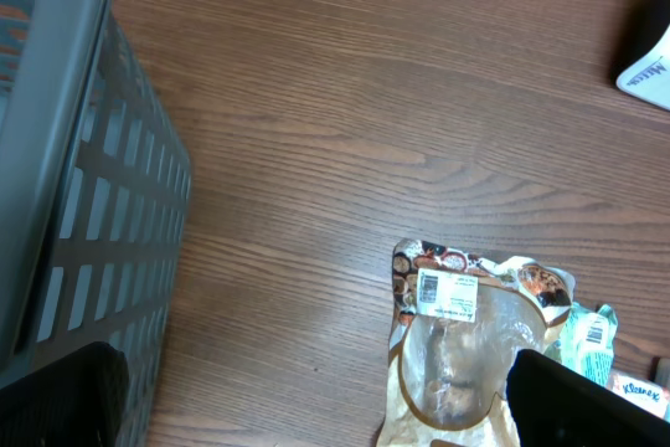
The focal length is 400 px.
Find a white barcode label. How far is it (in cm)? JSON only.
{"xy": [446, 289], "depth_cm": 34.1}
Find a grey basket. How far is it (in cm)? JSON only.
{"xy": [55, 174], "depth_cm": 10.0}
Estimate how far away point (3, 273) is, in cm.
9.5
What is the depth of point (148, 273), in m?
0.26
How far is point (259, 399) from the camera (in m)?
0.37
